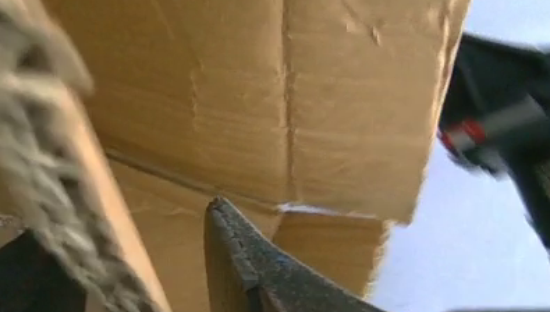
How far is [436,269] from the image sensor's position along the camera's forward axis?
2.512 ft

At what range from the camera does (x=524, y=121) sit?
0.336 metres

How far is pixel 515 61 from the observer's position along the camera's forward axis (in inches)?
14.05

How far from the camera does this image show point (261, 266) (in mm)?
98

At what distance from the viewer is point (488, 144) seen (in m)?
0.343

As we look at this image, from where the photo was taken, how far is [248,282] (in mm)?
90

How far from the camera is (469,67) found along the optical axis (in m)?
0.367

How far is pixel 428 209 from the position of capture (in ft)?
2.530

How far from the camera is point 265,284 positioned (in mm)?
90
